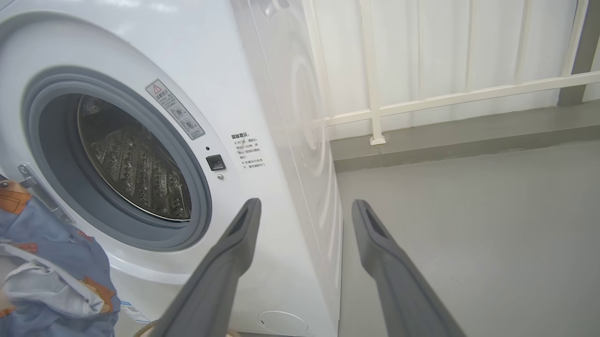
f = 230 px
Q1. From this vantage point, how far off is the spot at pixel (45, 107)? (in cm) Digits only.
A1. 31.2

Q2. What distance is there between the spot at pixel (170, 283) and the white railing at (421, 95)? (in cm) Digits only.
A2. 109.5

Q3. distance the spot at pixel (322, 53) and the spot at pixel (45, 107)
(in cm) Digits only.
A3. 88.4

Q4. Compute the norm of the vector from the spot at pixel (509, 194) to the spot at pixel (549, 66). (in cm) Digits only.
A4. 57.9

Q5. Distance, the spot at pixel (107, 193) to the spot at pixel (152, 252)? (in cm) Digits only.
A5. 15.2

